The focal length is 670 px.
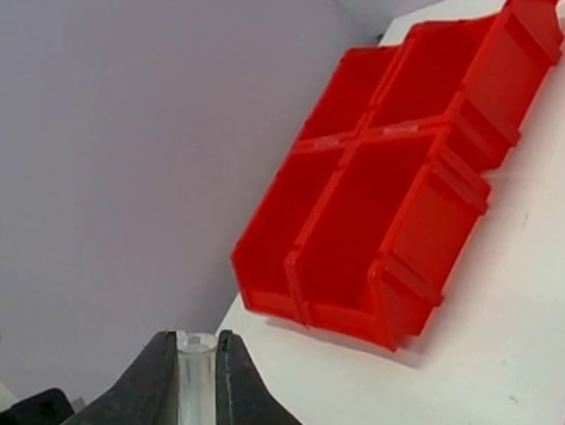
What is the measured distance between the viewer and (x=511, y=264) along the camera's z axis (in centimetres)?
51.9

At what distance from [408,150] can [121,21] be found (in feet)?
1.315

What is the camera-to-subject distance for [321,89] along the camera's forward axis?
0.945 meters

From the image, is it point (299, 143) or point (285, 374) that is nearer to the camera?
point (285, 374)

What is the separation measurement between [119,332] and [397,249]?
0.407 metres

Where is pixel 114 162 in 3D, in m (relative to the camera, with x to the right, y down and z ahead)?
(-0.201, -0.059, 0.787)

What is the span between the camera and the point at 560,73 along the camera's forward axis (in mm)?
610

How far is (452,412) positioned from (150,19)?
578 millimetres

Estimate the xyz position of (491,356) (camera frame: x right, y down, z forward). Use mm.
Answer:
(148, 102, 481)

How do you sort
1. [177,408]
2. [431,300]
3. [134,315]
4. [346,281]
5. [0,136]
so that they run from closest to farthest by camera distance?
[177,408] → [431,300] → [346,281] → [0,136] → [134,315]

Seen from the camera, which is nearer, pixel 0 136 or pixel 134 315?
pixel 0 136

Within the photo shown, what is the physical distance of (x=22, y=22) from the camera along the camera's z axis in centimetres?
73.4

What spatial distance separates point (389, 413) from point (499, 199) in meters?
0.199

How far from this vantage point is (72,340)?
0.754m

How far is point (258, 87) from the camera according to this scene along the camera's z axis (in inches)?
35.11

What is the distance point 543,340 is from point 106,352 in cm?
50.8

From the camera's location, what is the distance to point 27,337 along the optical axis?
72.8 centimetres

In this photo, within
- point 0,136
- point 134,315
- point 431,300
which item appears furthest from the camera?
point 134,315

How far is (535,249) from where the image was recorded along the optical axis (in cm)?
51.2

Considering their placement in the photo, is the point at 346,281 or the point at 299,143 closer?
the point at 346,281

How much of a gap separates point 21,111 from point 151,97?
158mm

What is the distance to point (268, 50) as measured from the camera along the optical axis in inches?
35.46

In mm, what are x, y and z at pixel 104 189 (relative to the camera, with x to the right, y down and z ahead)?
(-212, -27, 780)
